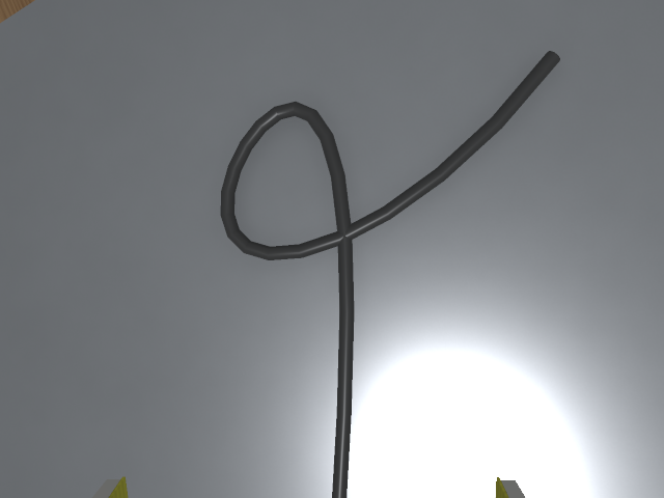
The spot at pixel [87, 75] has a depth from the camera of 237 millimetres.
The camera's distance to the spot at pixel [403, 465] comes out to 210 millimetres.
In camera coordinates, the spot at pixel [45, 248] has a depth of 240 millimetres.
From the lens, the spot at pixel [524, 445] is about 202 millimetres away.
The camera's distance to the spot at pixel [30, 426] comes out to 241 millimetres.
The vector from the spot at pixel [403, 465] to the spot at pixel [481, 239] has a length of 109 millimetres.
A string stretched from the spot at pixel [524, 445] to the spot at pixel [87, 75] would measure 278 millimetres.
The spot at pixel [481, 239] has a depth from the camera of 205 millimetres.
